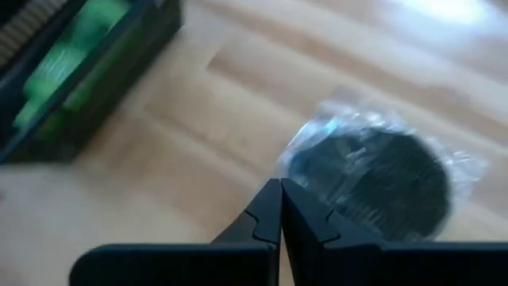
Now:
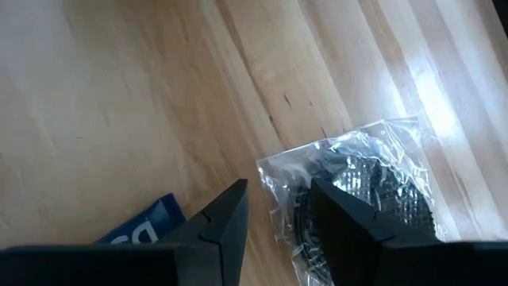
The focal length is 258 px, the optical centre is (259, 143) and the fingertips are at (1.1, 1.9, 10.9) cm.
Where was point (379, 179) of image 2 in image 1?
[358, 140]
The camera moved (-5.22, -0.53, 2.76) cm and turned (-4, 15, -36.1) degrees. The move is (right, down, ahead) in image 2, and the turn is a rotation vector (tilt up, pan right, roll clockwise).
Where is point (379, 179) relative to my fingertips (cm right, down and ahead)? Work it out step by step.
Match in image 1: (358, 140)
Lens distortion: small
With the camera's turn undone = (358, 140) rotated by (4, -15, 36.1) degrees = (279, 159)
Shift in x = 279 - 379 = -100 px
Pixels from centre = 279 - 259 = 20 px
Depth = (focal length * move right - pixels from centre * move ahead) / shift = (258 * (-5.22) - 20 * 2.76) / (-100) = (-1346.76 - 55.2) / (-100) = -1401.96 / (-100) = 14.0 cm
Right of the camera = (x - centre x) * depth / focal length = (379 - 259) * 14.0 / 258 = 6.5 cm
Down from the camera = (y - centre y) * depth / focal length = (179 - 143) * 14.0 / 258 = 2.0 cm
From the fingertips = (right, down, depth) - fingertips = (6.5, 2.0, 14.0) - (1.1, 1.9, 10.9) = (5.4, 0.1, 3.1) cm
Would closing now pinch that exact spot? no
